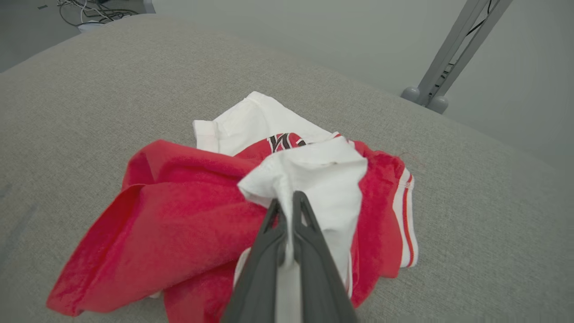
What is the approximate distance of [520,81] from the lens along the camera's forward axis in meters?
0.428

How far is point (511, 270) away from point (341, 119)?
8.51 inches

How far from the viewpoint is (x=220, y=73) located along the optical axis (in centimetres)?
30.9

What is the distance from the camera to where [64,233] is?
7.29 inches

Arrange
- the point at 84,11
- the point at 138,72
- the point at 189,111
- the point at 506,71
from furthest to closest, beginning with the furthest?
the point at 84,11, the point at 506,71, the point at 138,72, the point at 189,111

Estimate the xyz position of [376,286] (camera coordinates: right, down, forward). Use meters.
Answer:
(0.069, 0.083, 0.168)

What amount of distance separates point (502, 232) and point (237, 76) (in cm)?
35.2

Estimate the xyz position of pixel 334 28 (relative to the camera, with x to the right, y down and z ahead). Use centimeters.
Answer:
(11.8, -37.5, 54.1)

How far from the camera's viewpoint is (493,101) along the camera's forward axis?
0.481 meters

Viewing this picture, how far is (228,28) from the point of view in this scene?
69.6cm

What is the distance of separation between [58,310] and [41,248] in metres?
0.090

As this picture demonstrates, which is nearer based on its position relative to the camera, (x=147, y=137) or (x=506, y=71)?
(x=147, y=137)

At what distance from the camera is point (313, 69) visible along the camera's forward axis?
348 mm

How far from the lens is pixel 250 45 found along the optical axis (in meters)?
0.379

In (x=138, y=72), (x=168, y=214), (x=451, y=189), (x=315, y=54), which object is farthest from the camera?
(x=315, y=54)

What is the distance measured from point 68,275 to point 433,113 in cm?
41.6

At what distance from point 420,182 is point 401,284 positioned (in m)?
0.107

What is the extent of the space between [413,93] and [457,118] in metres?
0.132

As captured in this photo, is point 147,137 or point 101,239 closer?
point 101,239

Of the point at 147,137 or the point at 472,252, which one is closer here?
the point at 472,252

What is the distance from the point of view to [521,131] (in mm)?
488

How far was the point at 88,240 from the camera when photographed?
0.138m

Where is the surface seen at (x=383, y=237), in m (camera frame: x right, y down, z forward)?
(0.067, 0.041, 0.152)
